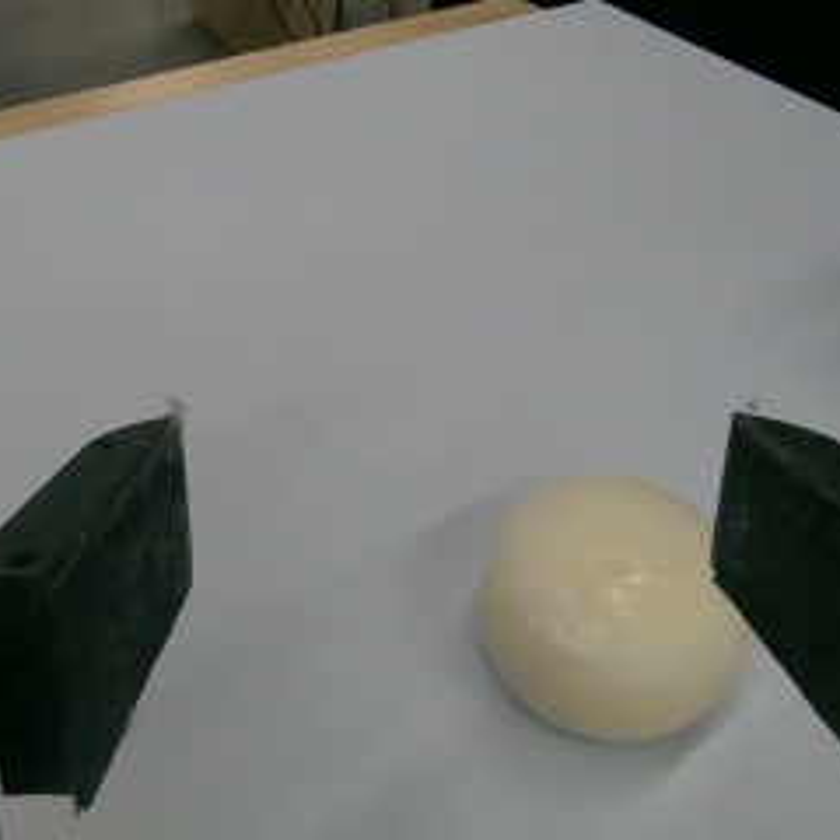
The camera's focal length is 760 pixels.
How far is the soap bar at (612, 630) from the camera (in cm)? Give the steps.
Real size ≈ 6.6 cm
Edges: (559, 480), (652, 740)
Size in the image = sqrt((652 - 559)^2 + (740 - 480)^2) = 276 px
Distance from the camera = focal length * real size / size in the image = 760 * 6.6 / 276 = 18.2 cm
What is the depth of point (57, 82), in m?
1.679
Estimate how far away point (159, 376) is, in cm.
27.0
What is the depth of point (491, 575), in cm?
19.1
